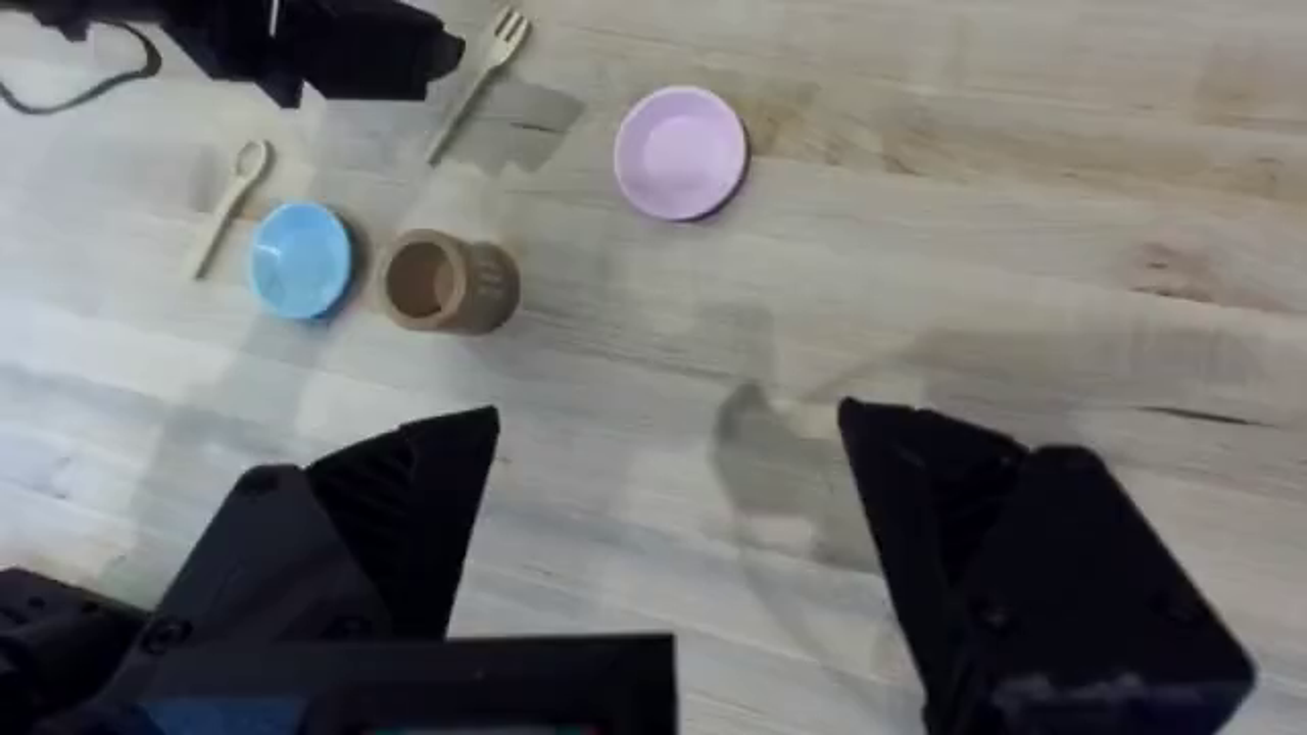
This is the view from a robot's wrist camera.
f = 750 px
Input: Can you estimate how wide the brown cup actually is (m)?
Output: 0.053m
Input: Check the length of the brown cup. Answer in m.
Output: 0.081m
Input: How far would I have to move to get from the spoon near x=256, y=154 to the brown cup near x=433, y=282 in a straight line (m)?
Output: 0.177m
